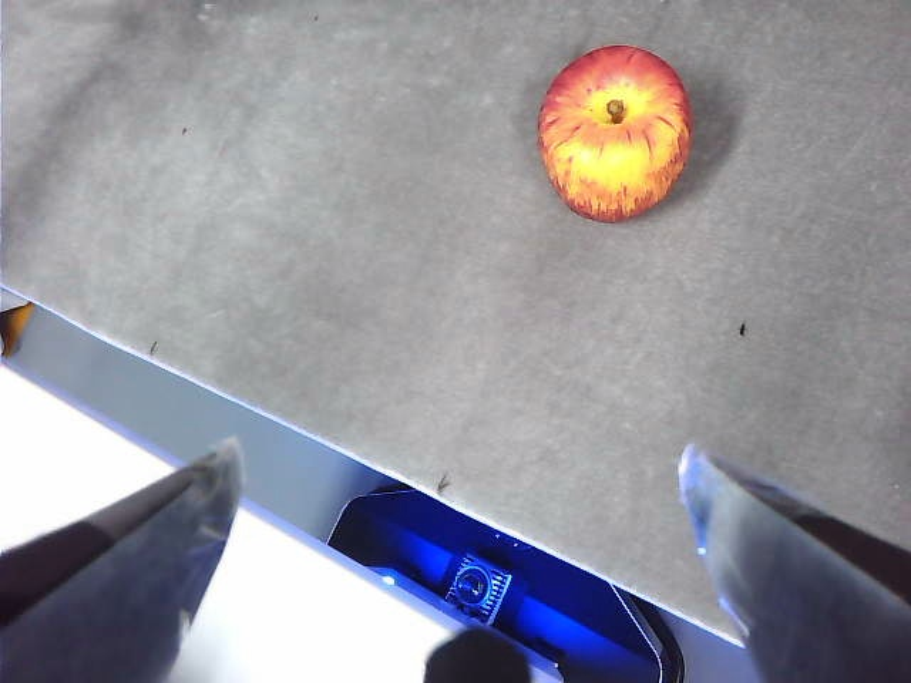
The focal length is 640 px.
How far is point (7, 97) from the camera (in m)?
0.550
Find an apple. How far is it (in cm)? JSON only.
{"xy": [615, 110], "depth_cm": 28.3}
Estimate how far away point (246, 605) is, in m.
0.346
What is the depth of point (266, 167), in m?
0.426
